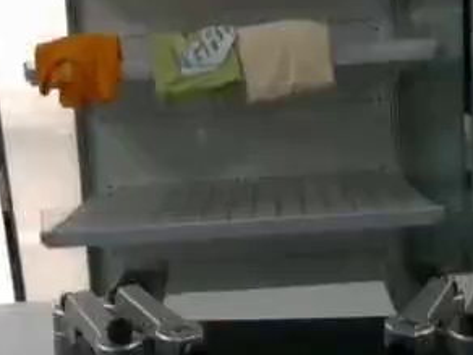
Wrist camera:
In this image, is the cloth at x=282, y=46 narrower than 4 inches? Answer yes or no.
No.
